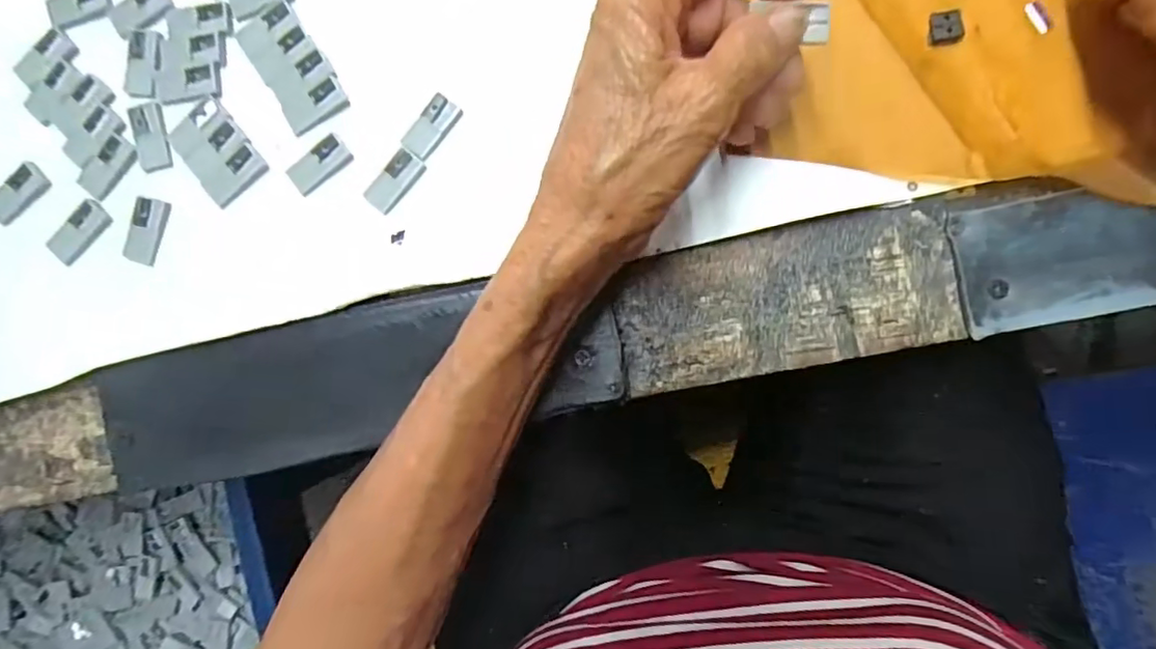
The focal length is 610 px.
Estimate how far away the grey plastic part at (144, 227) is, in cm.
25.9
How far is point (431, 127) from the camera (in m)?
0.26
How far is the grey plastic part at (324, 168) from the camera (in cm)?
25.8
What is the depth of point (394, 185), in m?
0.25
